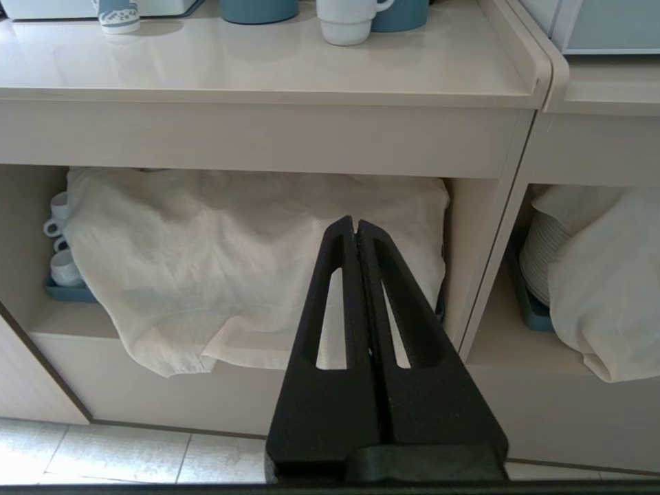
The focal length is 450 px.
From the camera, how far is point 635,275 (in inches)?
28.40

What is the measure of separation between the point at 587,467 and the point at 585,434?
0.169 m

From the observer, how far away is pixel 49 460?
3.488 ft

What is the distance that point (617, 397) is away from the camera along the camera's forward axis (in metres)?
0.818

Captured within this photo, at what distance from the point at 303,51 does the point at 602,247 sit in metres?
0.530

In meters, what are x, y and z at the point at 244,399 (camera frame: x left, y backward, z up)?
(0.183, -0.946, -0.324)

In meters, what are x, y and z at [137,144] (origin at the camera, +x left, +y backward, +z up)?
(0.231, -0.531, 0.124)

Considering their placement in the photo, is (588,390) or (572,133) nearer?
(572,133)

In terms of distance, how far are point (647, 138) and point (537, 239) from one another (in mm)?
379

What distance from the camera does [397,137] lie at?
1.632ft

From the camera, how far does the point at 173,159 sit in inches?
21.35

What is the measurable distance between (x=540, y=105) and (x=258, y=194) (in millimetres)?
490

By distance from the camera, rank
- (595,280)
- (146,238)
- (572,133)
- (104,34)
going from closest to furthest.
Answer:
(572,133), (104,34), (595,280), (146,238)

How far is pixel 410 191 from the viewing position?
31.11 inches

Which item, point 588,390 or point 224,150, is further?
point 588,390

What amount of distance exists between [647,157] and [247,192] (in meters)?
0.585

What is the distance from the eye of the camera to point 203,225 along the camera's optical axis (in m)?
0.777

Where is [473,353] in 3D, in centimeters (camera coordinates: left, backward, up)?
(-25.7, -80.6, -19.0)

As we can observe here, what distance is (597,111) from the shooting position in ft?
1.486

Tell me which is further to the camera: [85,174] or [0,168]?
[85,174]

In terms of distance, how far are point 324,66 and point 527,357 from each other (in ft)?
2.013

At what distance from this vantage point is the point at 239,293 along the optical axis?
81.5cm

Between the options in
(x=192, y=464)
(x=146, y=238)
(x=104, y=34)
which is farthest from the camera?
(x=192, y=464)
